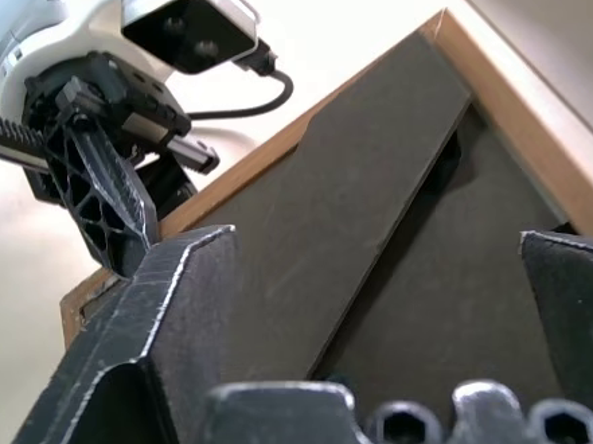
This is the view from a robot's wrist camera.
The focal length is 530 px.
Could you estimate how far the fold-out stand at (362, 219) is from the camera, in metres? Round it.
0.15 m
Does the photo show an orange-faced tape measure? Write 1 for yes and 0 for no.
0
